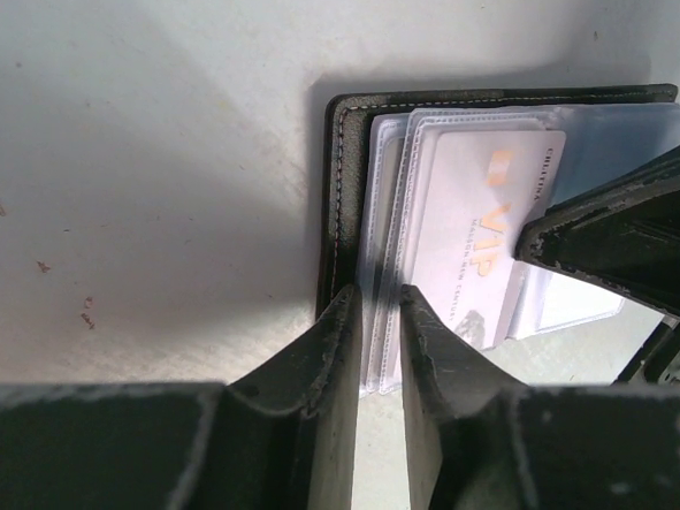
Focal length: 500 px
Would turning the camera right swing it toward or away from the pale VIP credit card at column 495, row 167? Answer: toward
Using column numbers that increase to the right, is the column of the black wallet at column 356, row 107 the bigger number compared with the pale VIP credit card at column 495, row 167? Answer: no
